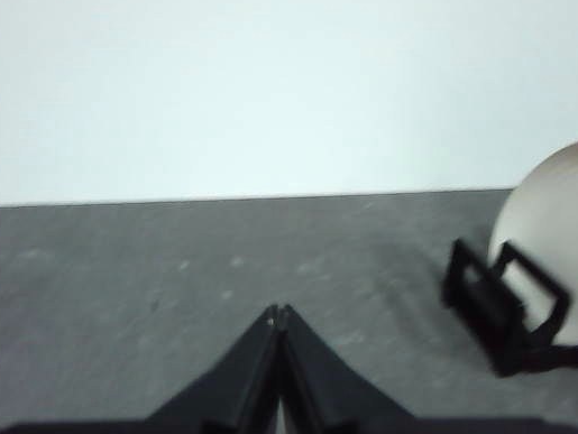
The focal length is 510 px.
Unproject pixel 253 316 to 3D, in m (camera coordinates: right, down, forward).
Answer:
(-0.036, 0.102, 0.516)

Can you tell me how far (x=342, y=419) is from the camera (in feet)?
0.25

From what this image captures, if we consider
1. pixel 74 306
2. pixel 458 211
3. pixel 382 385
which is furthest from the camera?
pixel 458 211

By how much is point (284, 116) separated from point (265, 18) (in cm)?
13.4

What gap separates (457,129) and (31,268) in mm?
626

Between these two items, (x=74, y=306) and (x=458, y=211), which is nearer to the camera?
(x=74, y=306)

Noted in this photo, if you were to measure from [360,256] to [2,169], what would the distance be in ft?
1.65

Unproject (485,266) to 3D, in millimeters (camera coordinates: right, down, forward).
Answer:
(183, 46, 481)

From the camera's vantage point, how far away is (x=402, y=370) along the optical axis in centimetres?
45.8

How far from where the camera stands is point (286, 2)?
66.9cm

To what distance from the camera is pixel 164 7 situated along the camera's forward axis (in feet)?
2.12

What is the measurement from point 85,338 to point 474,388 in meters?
0.35

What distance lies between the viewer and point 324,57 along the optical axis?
0.71m

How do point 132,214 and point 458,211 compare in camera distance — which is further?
point 458,211

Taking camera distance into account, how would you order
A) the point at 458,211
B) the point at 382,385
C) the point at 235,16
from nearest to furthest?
1. the point at 382,385
2. the point at 235,16
3. the point at 458,211

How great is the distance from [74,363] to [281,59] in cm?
46.5

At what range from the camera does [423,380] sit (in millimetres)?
448

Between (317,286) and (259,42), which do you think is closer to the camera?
(317,286)

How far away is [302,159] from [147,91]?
0.799 feet

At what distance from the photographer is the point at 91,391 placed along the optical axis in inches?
16.35

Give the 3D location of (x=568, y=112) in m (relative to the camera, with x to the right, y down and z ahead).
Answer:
(0.438, -0.164, 0.815)

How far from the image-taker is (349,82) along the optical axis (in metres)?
0.73

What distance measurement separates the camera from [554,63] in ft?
2.53
